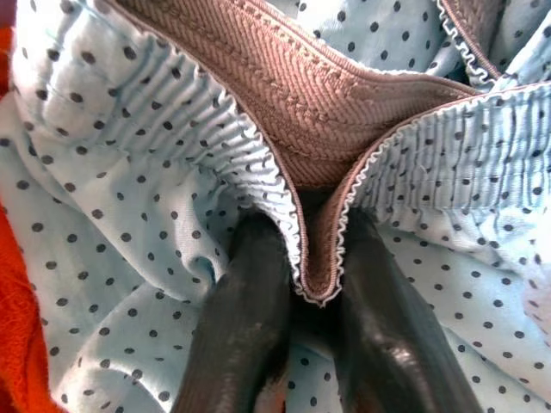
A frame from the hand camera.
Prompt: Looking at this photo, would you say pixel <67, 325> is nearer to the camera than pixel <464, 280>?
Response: Yes

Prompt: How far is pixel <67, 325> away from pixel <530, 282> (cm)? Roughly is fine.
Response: Roughly 10 cm

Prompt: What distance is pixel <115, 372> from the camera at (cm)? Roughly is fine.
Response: Roughly 7 cm

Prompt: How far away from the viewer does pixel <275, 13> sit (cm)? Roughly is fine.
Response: Roughly 6 cm

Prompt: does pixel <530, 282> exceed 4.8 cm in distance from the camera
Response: Yes

